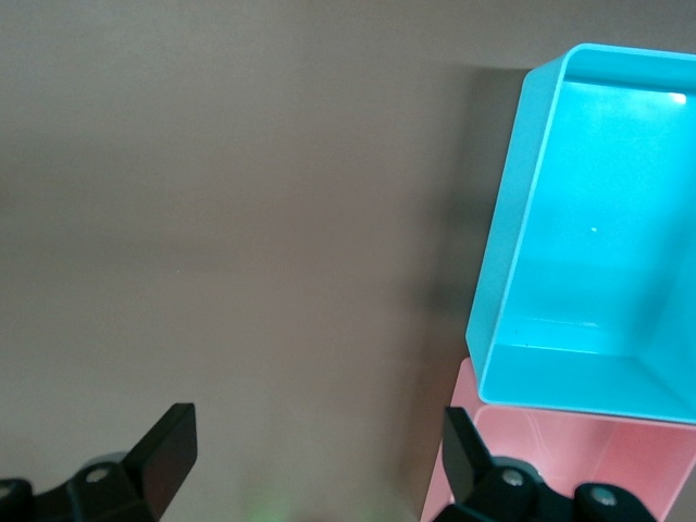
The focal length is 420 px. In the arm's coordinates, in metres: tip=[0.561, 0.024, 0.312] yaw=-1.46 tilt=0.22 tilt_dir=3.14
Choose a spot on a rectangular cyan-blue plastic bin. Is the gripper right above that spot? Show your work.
Rectangular cyan-blue plastic bin: pixel (583, 318)
Where the gripper would land: (344, 224)
Offset right in the picture ≈ 0.277 m
Offset up in the picture ≈ -0.112 m
Picture right, in the arm's axes = (cos(yaw), sin(yaw)) = (cos(-1.46), sin(-1.46)) = (0.111, -0.994)
Picture up, in the arm's axes = (-sin(yaw), cos(yaw)) = (0.994, 0.111)
Move = offset right × picture right + offset up × picture up = 0.277 × (0.111, -0.994) + (-0.112) × (0.994, 0.111) = (-0.081, -0.288) m
Target = tip + move = (0.561, 0.024) + (-0.081, -0.288) = (0.480, -0.264) m
Length of the move = √((-0.081)² + (-0.288)²) = 0.299 m
Lined up (within 0.02 m)? 0.299 ≥ 0.02, so no
